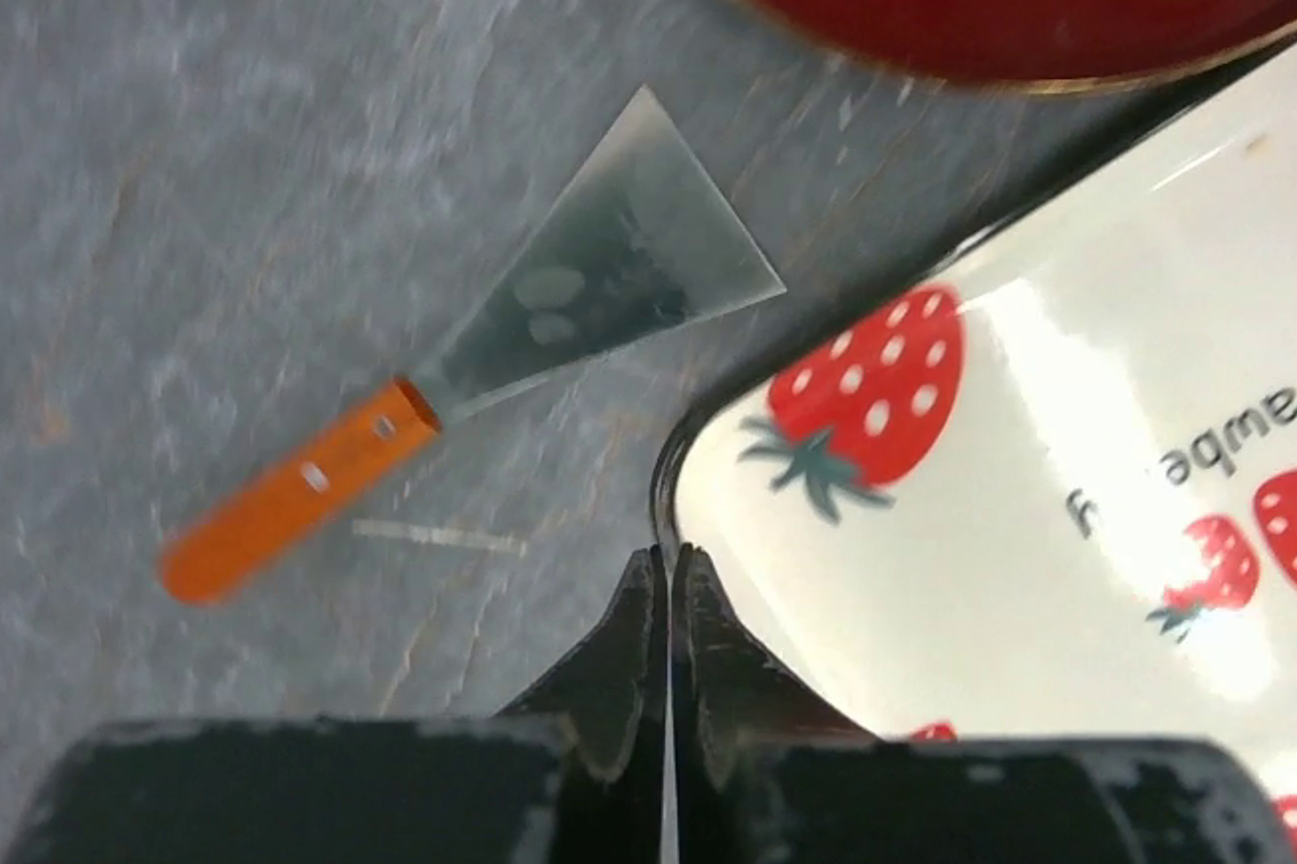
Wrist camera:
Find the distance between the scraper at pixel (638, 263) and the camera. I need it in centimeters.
30.0 centimeters.

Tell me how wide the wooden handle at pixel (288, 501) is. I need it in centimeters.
2.8 centimeters.

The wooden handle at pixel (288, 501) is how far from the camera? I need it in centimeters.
33.1 centimeters.

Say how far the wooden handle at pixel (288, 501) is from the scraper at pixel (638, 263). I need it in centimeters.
16.3 centimeters.

